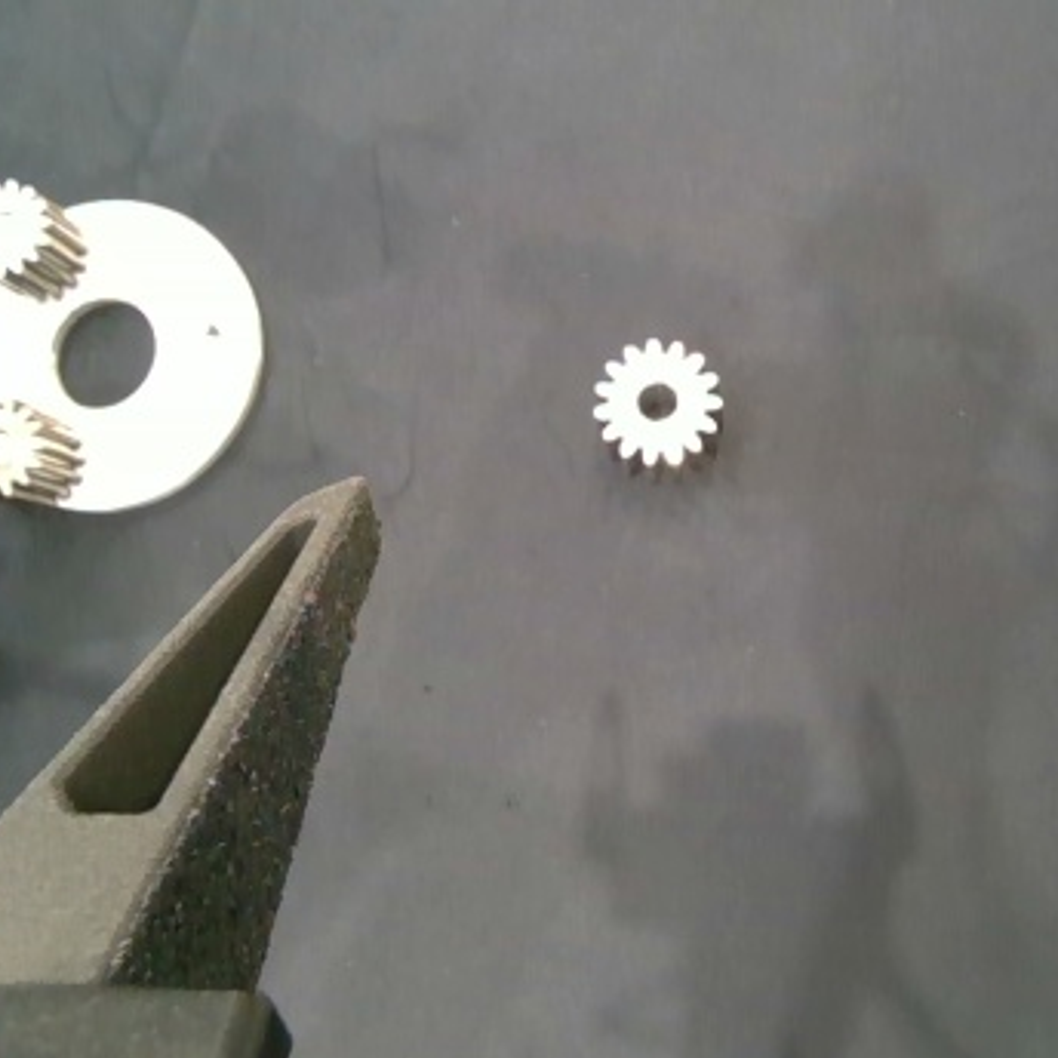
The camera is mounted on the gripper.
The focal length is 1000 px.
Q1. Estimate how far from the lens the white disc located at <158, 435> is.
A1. 0.424 metres

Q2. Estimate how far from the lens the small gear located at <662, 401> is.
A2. 0.408 metres

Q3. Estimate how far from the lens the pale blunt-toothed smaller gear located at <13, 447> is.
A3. 0.399 metres

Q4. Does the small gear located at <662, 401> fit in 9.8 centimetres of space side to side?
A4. yes

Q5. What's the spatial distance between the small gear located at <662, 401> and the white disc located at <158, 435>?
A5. 0.216 metres

